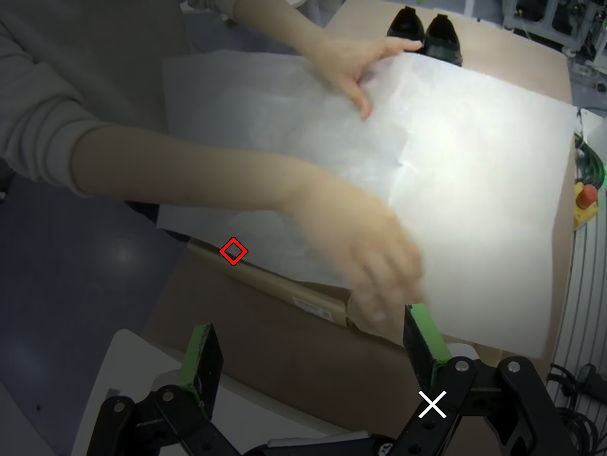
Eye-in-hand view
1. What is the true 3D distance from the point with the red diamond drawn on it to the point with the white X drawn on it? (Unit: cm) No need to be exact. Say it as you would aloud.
Thirty-four centimetres.
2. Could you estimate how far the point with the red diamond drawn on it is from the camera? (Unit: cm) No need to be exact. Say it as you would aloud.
Forty centimetres.
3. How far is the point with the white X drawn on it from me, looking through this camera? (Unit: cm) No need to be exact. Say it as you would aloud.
Eight centimetres.
